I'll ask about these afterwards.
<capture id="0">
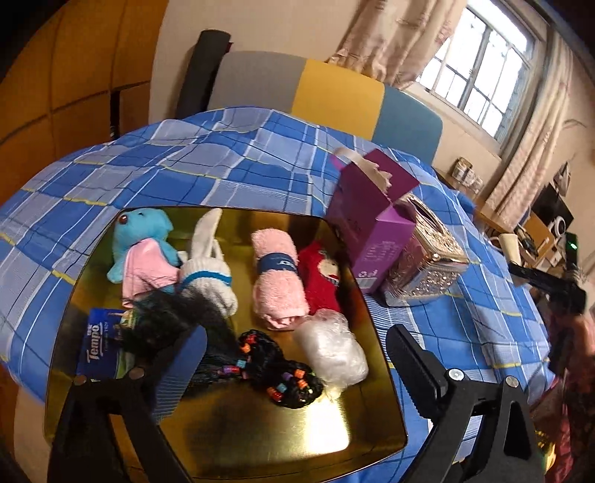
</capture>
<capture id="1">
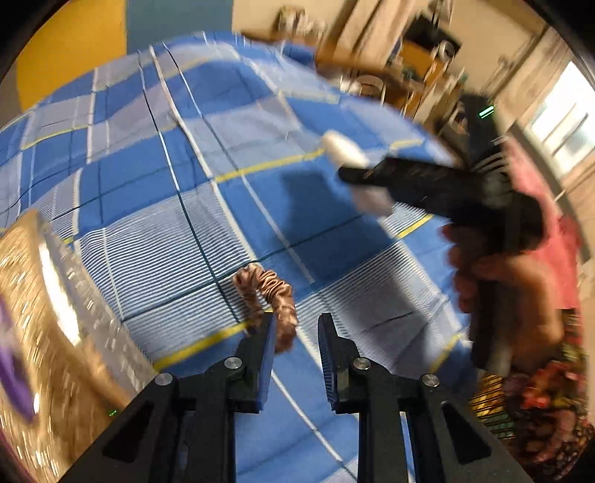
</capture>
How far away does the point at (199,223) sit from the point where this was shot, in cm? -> 22.2 cm
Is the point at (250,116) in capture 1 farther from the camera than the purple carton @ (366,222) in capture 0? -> yes
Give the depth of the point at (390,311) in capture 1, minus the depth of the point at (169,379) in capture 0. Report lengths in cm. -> 16.4 cm
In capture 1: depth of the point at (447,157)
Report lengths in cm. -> 49.8 cm
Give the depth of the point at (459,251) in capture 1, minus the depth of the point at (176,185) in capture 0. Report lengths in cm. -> -19.8 cm
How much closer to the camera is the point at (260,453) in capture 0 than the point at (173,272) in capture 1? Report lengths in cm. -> 5.8 cm
